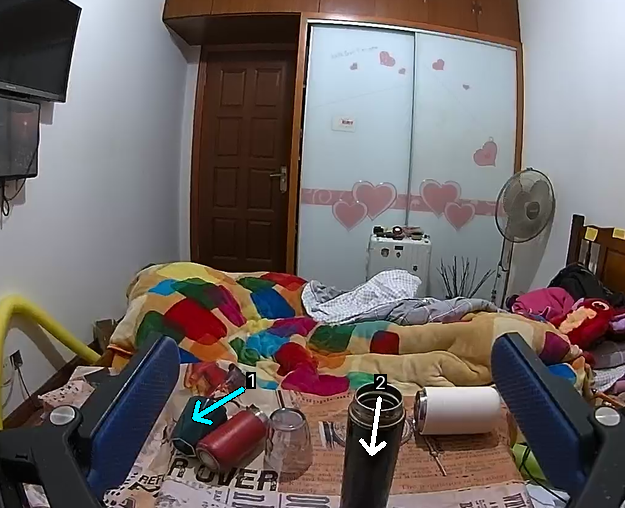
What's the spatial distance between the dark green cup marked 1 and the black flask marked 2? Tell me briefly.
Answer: Just about 29.4 cm.
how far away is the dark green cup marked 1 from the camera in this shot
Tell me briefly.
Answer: 52.3 cm from the camera.
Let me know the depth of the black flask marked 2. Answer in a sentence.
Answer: It's about 36.5 cm away.
